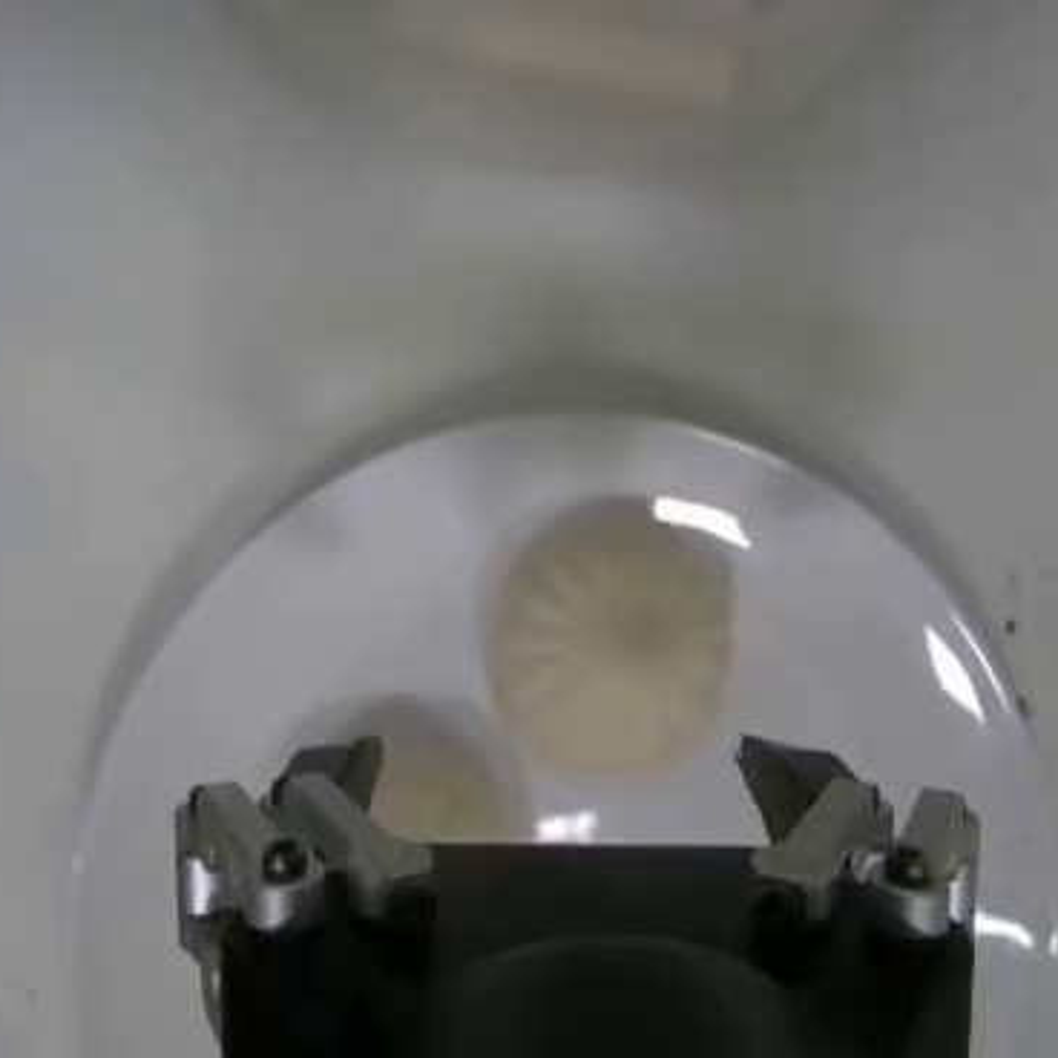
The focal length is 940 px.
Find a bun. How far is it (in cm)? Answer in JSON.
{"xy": [610, 633], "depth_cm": 29.9}
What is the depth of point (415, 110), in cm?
31.7
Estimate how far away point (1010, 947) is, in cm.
30.1
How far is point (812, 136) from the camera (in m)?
0.33
